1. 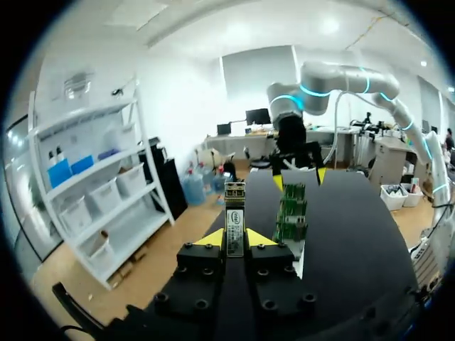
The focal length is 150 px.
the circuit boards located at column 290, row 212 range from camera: 0.32 meters
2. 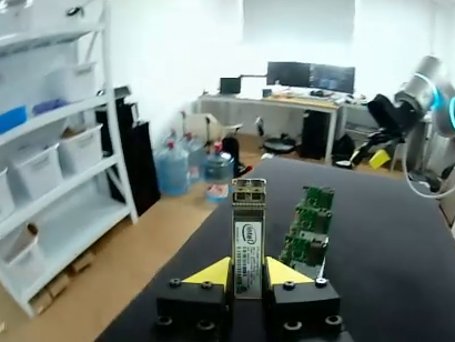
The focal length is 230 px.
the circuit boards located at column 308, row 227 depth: 0.37 meters
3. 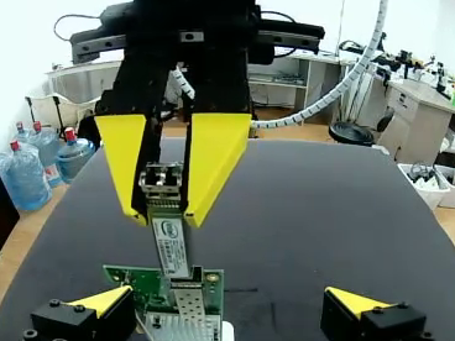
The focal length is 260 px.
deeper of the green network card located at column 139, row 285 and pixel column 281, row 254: pixel column 281, row 254
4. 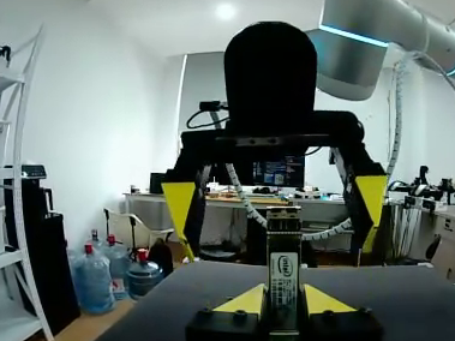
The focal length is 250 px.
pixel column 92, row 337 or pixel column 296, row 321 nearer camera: pixel column 296, row 321
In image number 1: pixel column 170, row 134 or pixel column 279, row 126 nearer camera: pixel column 279, row 126
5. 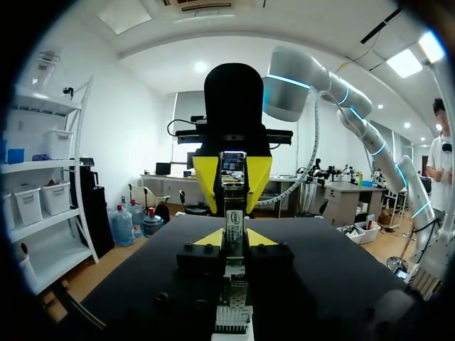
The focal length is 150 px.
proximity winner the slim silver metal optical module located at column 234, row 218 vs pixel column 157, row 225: the slim silver metal optical module located at column 234, row 218
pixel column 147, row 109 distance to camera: 2.41 meters
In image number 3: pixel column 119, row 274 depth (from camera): 0.12 meters
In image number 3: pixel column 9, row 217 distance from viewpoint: 1.22 meters
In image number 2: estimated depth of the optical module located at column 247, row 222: 0.11 meters
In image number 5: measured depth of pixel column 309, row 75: 0.23 meters
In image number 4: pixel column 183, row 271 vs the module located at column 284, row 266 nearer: the module located at column 284, row 266
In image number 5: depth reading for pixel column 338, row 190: 1.56 meters
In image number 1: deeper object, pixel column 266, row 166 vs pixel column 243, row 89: pixel column 243, row 89
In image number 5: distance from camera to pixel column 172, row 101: 2.95 meters
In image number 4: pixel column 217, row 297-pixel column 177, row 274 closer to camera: pixel column 217, row 297
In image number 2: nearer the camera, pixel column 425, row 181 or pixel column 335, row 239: pixel column 335, row 239
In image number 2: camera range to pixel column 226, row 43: 3.14 meters
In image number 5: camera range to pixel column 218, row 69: 0.15 meters
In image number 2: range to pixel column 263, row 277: 0.11 meters
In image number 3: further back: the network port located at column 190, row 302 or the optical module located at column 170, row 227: the network port
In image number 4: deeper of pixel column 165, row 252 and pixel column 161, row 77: pixel column 161, row 77
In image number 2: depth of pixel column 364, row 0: 2.00 meters
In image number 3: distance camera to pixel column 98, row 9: 2.27 meters
